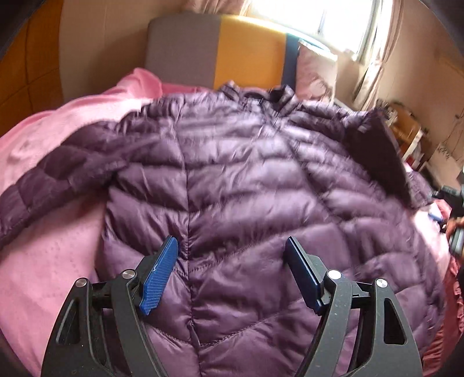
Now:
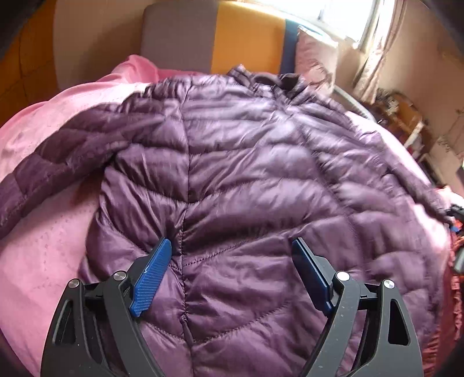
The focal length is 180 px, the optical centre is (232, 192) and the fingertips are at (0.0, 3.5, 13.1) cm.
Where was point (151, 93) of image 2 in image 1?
[146, 112]
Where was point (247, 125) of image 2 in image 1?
[238, 140]
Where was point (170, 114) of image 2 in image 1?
[165, 133]
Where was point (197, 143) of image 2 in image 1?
[192, 160]
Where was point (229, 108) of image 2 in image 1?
[220, 125]
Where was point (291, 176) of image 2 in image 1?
[284, 187]
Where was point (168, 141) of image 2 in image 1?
[166, 159]
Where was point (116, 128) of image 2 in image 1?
[114, 147]
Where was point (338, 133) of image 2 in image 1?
[323, 143]
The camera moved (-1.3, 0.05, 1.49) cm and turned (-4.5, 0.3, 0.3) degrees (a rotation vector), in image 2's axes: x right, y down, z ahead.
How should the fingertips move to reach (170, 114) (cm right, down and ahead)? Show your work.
In image 1: (165, 133)
Lens distortion: too large to triangulate
Depth ≈ 18.2 cm
Right of the camera ≈ -7.1 cm
Down from the camera ≈ -8.9 cm
From the fingertips = (right, down, depth) − fingertips = (-7.1, -8.9, 18.2) − (0.0, 3.5, 13.1) = (-7.1, -12.4, 5.1) cm
Would the fingertips close on that exact spot? no
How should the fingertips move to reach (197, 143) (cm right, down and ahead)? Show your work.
In image 1: (192, 160)
Lens distortion: small
With the camera's turn undone = (192, 160) rotated by (4.5, -0.3, -0.3) degrees = (190, 145)
Shift in x = 190 − 197 = -7 px, too small to triangulate
Depth ≈ 16.2 cm
Right of the camera ≈ -3.3 cm
Down from the camera ≈ -4.6 cm
From the fingertips = (right, down, depth) − fingertips = (-3.3, -4.6, 16.2) − (0.0, 3.5, 13.1) = (-3.3, -8.1, 3.1) cm
Would the fingertips close on that exact spot? no
